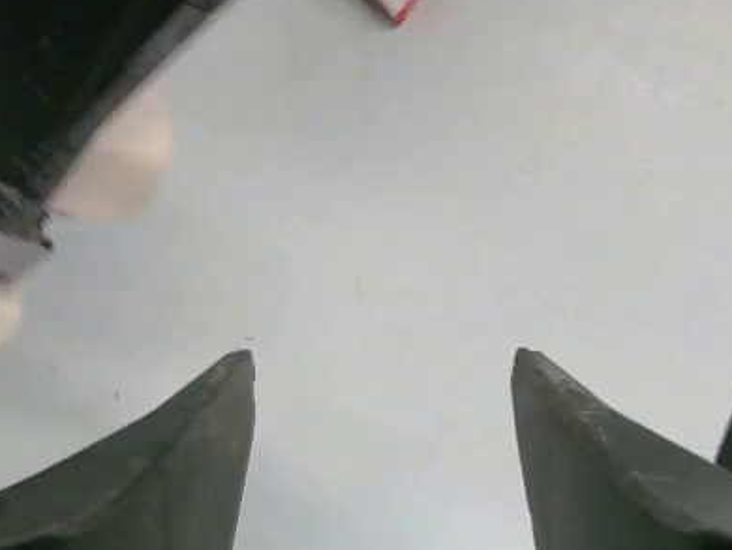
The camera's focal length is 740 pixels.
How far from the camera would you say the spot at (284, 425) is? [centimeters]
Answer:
roughly 28.2 centimetres
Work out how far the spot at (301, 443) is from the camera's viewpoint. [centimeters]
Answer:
roughly 28.1 centimetres
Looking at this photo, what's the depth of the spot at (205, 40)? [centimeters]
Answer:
roughly 27.8 centimetres
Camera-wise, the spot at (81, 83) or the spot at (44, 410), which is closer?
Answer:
the spot at (81, 83)
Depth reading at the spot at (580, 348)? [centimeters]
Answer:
roughly 27.0 centimetres
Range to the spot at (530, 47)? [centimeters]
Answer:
roughly 26.7 centimetres
